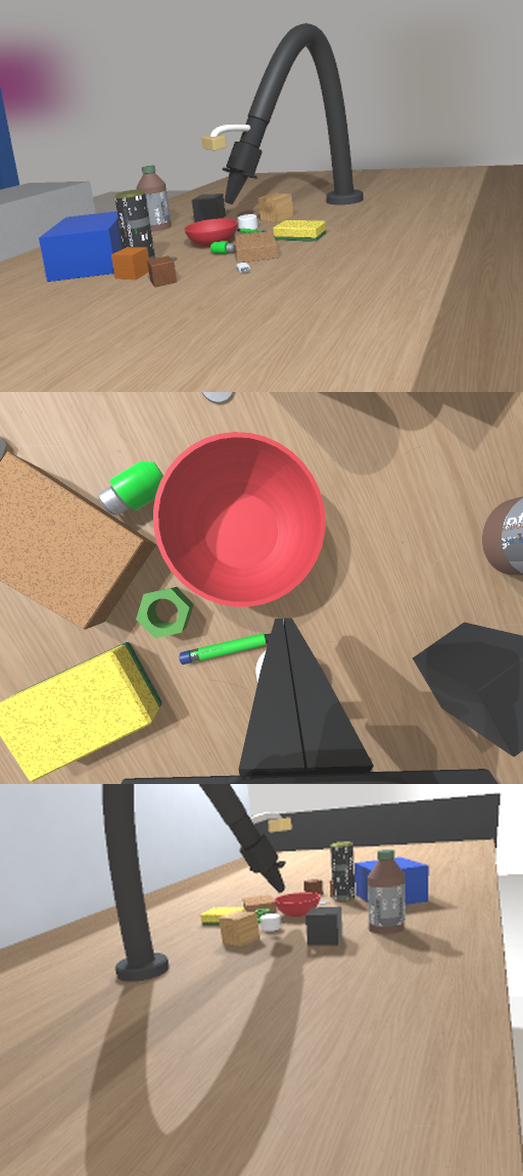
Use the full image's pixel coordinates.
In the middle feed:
From the lens, the box at (63, 546) is about 145 mm away.
The camera sees the block at (479, 681) at a depth of 150 mm.
The range from the camera to the sponge at (78, 712) is 153 mm.
The real-world distance between the nut at (153, 618) and the pen at (224, 648) is approximately 57 mm.
Of the pair the bowl at (239, 519) and the plug at (132, 488), the one farther out is the bowl.
Between the pen at (224, 648) and the point at (118, 536), the greater distance from the camera belongs to the pen at (224, 648).
The actual distance between the point at (145, 637) and the sponge at (78, 712) is close to 60 mm.
